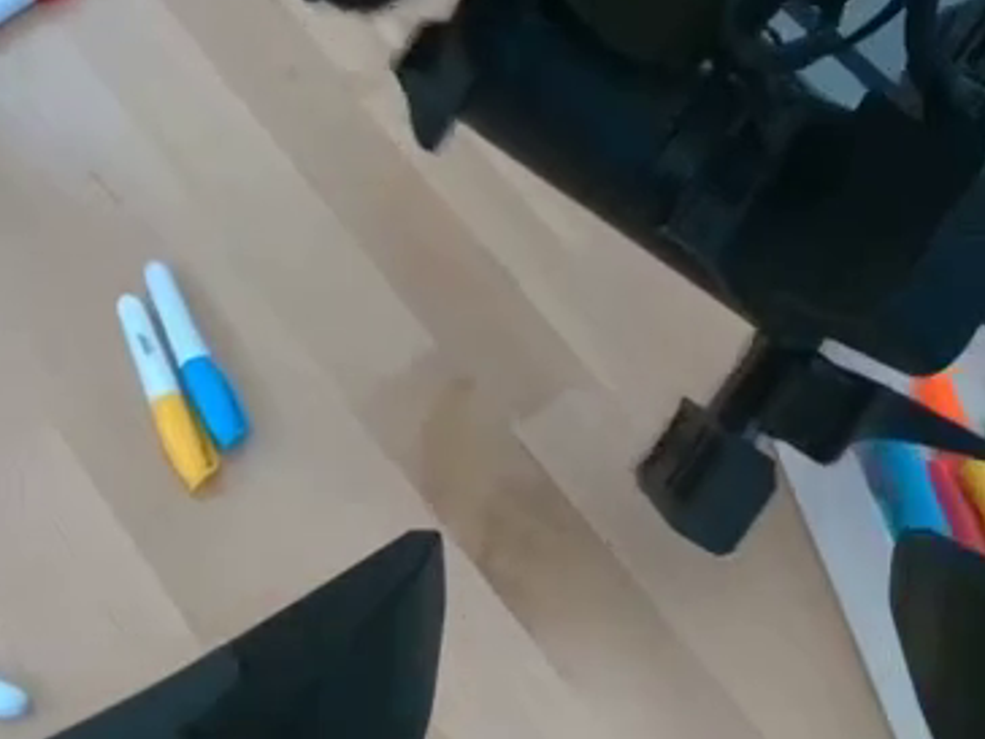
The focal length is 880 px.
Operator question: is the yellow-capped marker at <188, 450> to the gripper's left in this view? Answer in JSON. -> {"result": true}
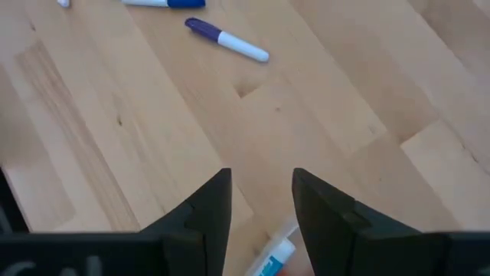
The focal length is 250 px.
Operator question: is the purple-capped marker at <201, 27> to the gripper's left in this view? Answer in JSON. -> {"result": true}
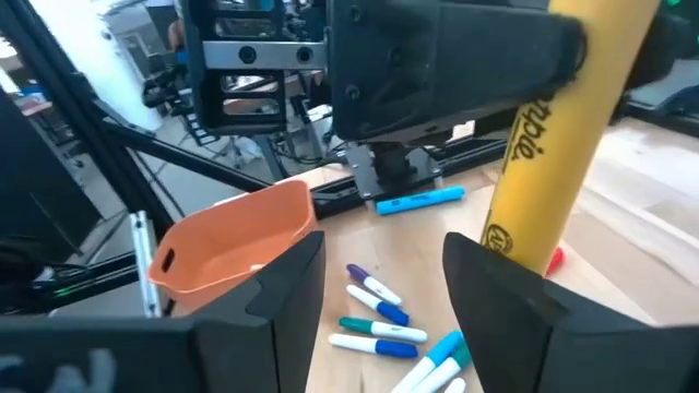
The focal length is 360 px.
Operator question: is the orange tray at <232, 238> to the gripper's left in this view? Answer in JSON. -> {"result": true}
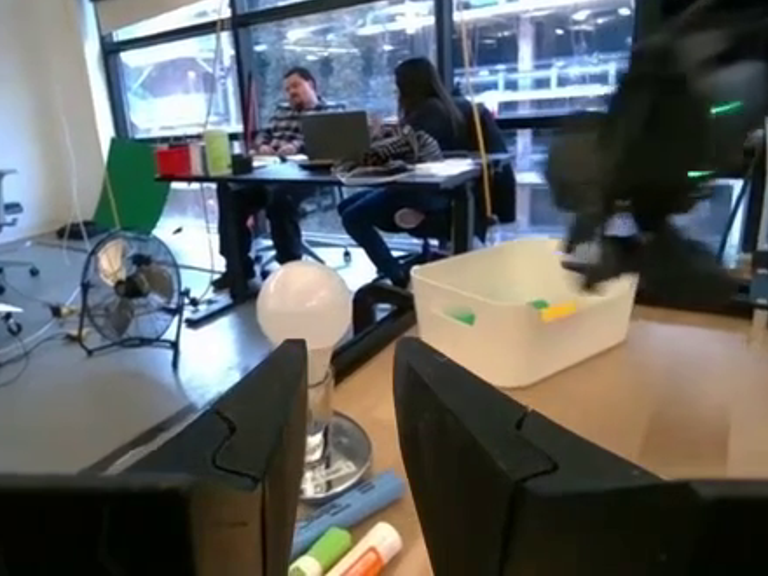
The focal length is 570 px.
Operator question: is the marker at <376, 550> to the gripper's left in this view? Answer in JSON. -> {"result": false}
